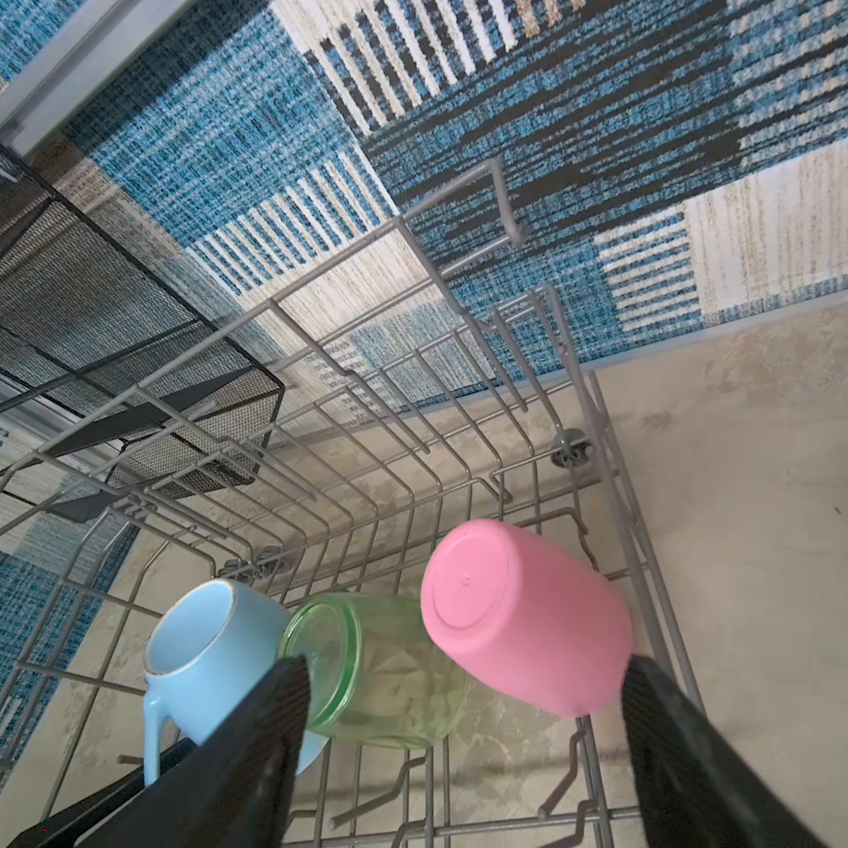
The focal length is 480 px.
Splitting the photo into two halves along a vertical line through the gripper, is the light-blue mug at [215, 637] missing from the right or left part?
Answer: right
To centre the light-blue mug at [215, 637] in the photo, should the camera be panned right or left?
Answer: left
